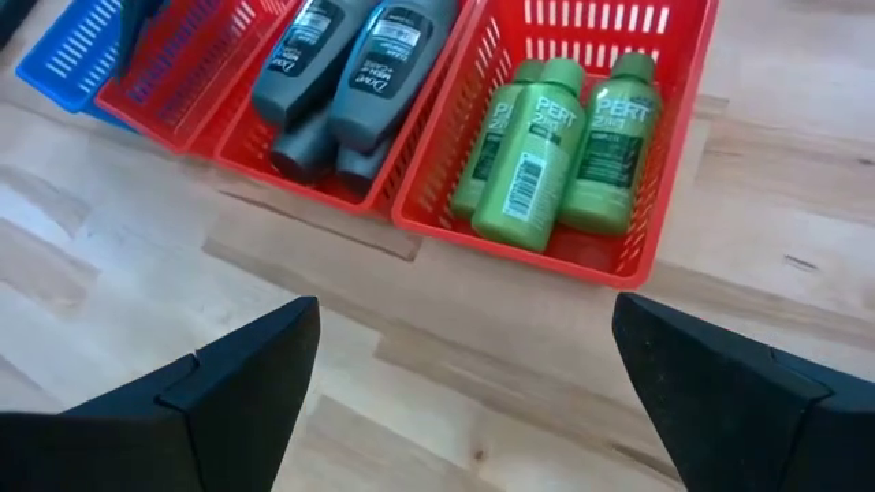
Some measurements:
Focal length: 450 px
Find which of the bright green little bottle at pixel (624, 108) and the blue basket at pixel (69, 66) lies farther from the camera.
blue basket
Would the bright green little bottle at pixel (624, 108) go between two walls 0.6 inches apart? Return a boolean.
False
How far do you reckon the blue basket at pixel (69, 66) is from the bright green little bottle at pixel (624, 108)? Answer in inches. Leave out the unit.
17.2
